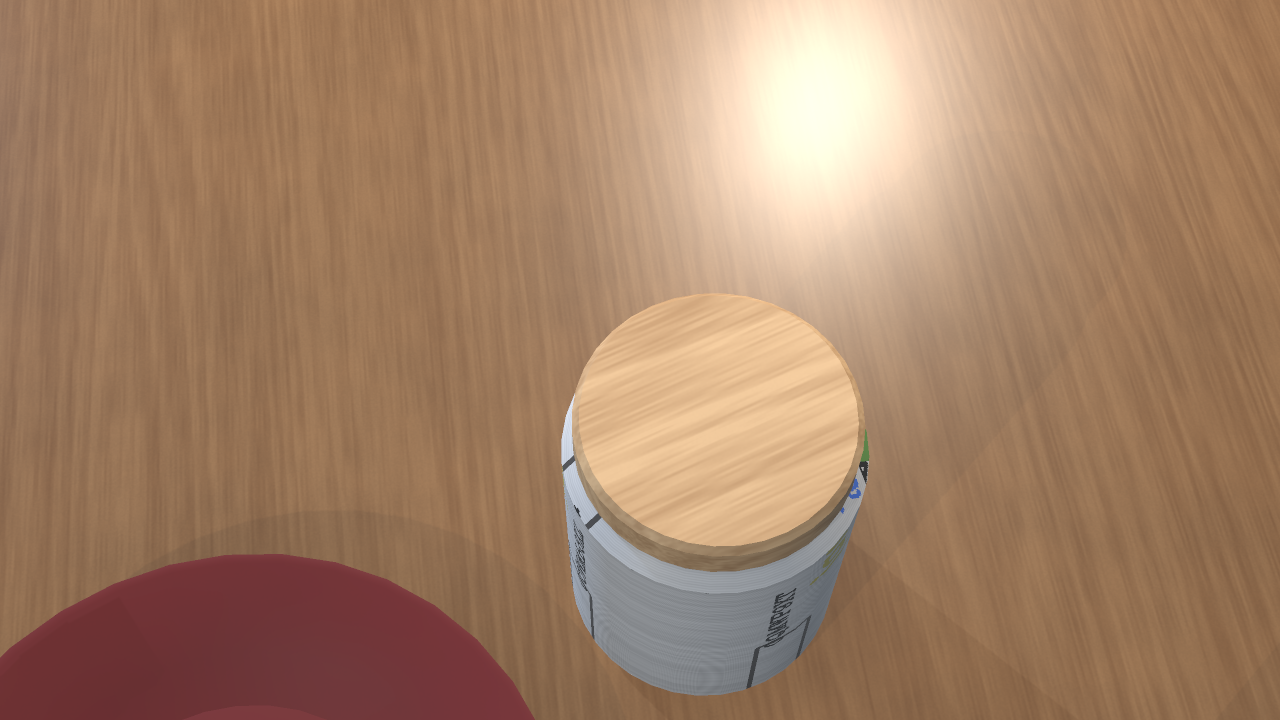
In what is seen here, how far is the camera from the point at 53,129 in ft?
2.029

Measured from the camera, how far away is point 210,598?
1.666 feet

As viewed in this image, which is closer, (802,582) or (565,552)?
(802,582)

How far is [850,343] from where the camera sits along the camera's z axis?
57.5 centimetres

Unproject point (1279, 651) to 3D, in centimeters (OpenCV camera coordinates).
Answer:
(20.9, 9.5, 52.1)

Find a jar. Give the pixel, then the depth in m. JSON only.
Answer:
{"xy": [711, 490], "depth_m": 0.418}

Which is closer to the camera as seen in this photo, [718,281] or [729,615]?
[729,615]

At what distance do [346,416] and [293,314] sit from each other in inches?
1.86

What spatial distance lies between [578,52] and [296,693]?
278mm

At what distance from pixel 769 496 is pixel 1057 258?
227 millimetres

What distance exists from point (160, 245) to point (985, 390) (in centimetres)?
30.8

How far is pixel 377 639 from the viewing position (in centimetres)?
50.4

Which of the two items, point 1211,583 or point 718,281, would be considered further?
point 718,281

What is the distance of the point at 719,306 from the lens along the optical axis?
1.458ft

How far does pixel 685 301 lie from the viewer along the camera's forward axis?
1.460ft

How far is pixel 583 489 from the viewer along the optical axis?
435 millimetres

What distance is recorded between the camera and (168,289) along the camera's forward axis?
0.584 meters

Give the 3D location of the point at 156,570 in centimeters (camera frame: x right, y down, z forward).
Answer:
(-15.4, 6.7, 50.7)
